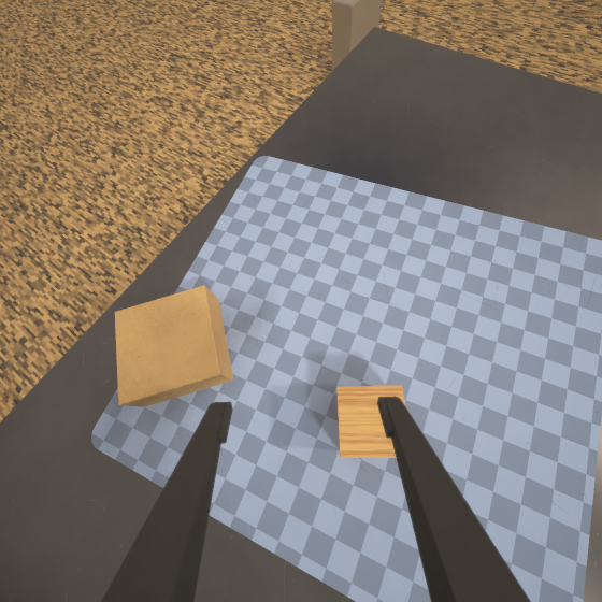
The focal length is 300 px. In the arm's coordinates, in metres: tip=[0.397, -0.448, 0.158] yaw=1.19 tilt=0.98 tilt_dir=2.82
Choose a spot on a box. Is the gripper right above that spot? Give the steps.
Box: at (171, 347)
Going straight down, the gripper lands at: (320, 410)
Offset right in the picture ≈ -0.132 m
Offset up in the picture ≈ 0.057 m
Picture right, in the arm's axes = (cos(yaw), sin(yaw)) = (cos(1.19), sin(1.19)) = (0.372, 0.928)
Picture up, in the arm's axes = (-sin(yaw), cos(yaw)) = (-0.928, 0.372)
Move = offset right × picture right + offset up × picture up = -0.132 × (0.372, 0.928) + 0.057 × (-0.928, 0.372) = (-0.102, -0.101) m
Goal = tip + move = (0.397, -0.448) + (-0.102, -0.101) = (0.295, -0.549) m
Distance to move = √((-0.102)² + (-0.101)²) = 0.144 m
Lined up (within 0.02 m)? 0.144 ≥ 0.02, so no
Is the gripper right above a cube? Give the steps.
Cube: at (363, 421)
Going straight down, the gripper lands at: (320, 410)
Offset right in the picture ≈ 0.034 m
Offset up in the picture ≈ -0.010 m
Picture right, in the arm's axes = (cos(yaw), sin(yaw)) = (cos(1.19), sin(1.19)) = (0.372, 0.928)
Picture up, in the arm's axes = (-sin(yaw), cos(yaw)) = (-0.928, 0.372)
Move = offset right × picture right + offset up × picture up = 0.034 × (0.372, 0.928) + (-0.010) × (-0.928, 0.372) = (0.022, 0.028) m
Goal = tip + move = (0.397, -0.448) + (0.022, 0.028) = (0.419, -0.420) m
Distance to move = √(0.022² + 0.028²) = 0.036 m
Lined up (within 0.02 m)? 0.036 ≥ 0.02, so no
